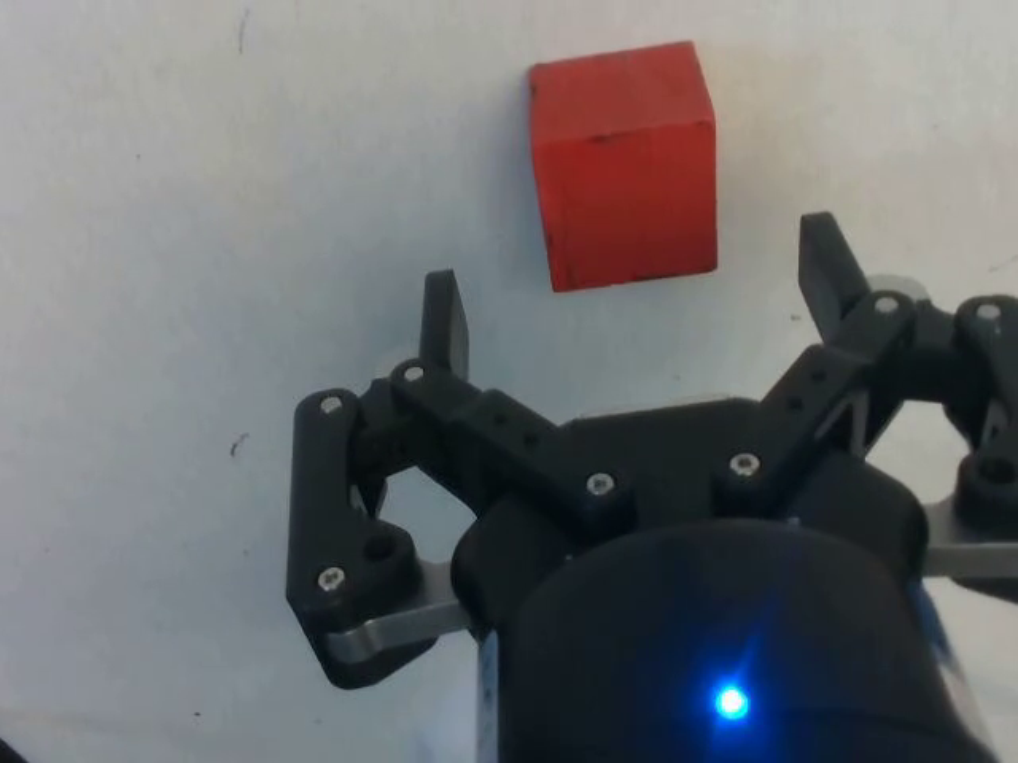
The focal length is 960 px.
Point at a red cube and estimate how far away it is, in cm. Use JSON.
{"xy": [624, 143], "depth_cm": 25.6}
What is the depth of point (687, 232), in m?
0.273
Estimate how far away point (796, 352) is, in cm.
36.4
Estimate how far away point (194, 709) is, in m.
0.530
